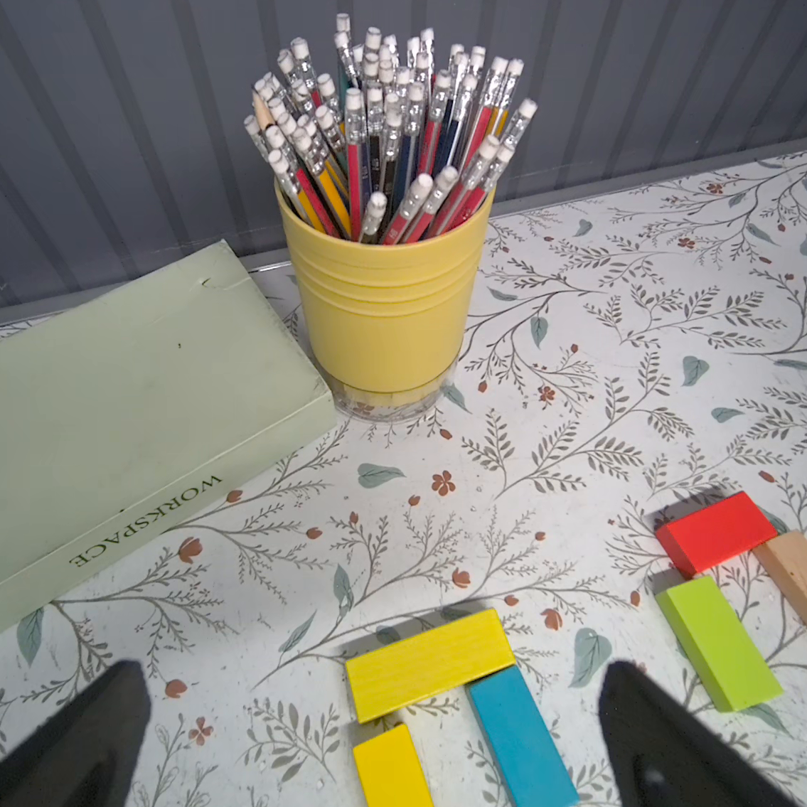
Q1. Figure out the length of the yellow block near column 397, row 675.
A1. 8.8 cm.

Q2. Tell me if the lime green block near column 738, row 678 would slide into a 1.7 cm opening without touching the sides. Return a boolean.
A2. False

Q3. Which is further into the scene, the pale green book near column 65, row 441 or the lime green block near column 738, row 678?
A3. The pale green book.

